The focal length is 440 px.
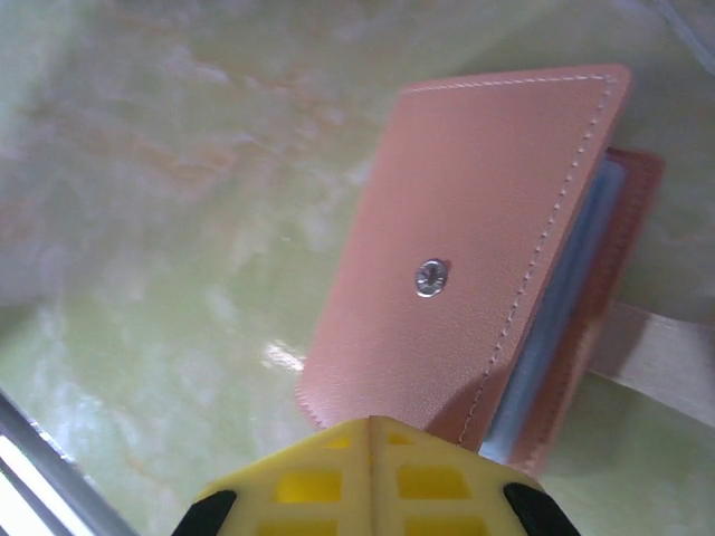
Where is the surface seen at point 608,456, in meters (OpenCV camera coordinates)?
(0.072, 0.054, 0.125)

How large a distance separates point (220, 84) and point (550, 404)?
0.564ft

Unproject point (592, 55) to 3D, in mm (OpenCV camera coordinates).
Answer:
(70, -64, 130)

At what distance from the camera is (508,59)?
0.455ft

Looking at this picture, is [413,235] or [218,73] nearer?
[413,235]

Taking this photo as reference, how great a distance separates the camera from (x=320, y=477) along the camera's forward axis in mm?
72

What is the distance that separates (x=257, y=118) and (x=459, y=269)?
11.4 centimetres

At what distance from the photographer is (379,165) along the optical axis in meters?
0.136

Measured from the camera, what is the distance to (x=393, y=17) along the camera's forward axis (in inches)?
6.04

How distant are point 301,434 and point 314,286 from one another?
56 mm

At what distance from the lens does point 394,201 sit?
12.5 cm

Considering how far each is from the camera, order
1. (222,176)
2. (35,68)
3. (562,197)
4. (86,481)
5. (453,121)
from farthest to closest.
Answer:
(35,68) → (86,481) → (222,176) → (453,121) → (562,197)

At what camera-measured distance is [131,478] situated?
0.193 metres

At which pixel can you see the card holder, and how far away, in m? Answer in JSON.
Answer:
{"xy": [492, 235], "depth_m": 0.096}

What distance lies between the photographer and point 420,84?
0.132 meters

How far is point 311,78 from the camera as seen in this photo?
16.5 centimetres

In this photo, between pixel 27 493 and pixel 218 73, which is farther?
pixel 27 493

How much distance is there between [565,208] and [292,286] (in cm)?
10.5
